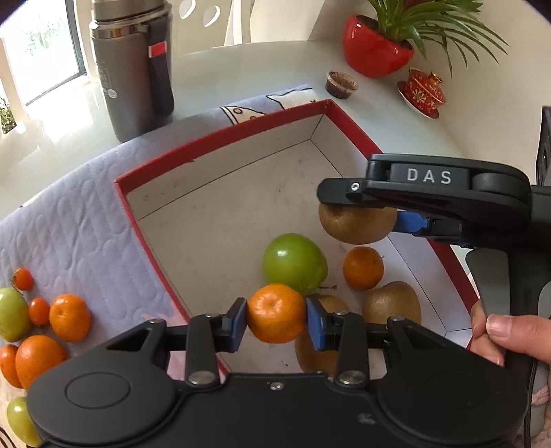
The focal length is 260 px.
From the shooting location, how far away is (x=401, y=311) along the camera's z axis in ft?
0.62

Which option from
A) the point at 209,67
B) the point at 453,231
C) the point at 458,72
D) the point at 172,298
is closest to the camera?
the point at 172,298

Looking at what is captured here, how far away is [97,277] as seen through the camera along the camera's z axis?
7.05 inches

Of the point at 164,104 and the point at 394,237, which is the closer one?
the point at 164,104

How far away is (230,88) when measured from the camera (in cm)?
31.9

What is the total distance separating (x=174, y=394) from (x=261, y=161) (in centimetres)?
23.8

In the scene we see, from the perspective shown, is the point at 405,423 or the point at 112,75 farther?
the point at 112,75

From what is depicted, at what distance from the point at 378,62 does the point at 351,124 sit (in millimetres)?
316

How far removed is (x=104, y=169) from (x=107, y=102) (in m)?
0.07

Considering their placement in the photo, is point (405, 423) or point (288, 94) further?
point (288, 94)

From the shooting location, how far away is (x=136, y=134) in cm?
23.6

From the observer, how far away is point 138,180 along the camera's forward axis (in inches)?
6.36

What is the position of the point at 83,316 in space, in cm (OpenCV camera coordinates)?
(-15.0, 5.8, 15.2)

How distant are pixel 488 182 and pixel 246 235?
189mm

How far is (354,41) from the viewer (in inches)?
14.64

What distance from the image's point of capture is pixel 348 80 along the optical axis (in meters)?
0.37

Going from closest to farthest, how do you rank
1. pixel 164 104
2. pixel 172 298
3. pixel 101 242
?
pixel 172 298 < pixel 101 242 < pixel 164 104

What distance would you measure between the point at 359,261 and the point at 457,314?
14.2cm

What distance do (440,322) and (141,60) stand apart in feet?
1.33

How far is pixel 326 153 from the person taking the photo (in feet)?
0.91

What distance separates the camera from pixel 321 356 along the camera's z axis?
165 millimetres

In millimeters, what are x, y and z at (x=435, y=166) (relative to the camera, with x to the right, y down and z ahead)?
(64, -30, 86)

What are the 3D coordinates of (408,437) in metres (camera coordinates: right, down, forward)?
(0.028, 0.042, 0.037)
